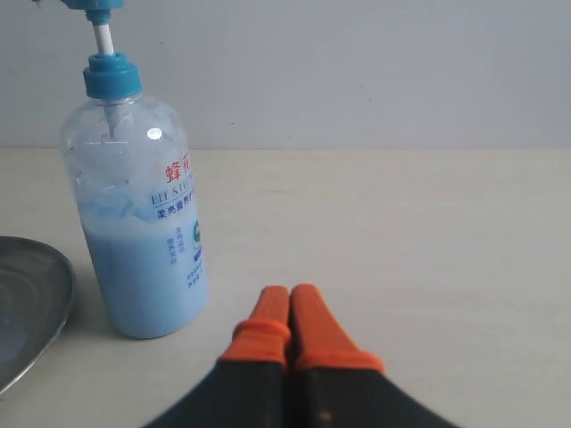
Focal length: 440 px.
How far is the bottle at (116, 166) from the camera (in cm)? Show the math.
True span ~ 8.4 cm
Edges: (70, 180), (188, 147)
Span in pixels = sqrt((188 - 70)**2 + (180 - 147)**2) = 123 px
Distance = focal length * true span / span in pixels = 440 * 8.4 / 123 = 30.0 cm
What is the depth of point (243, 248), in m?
0.475
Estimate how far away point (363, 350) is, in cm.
35.3
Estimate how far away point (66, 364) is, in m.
0.347
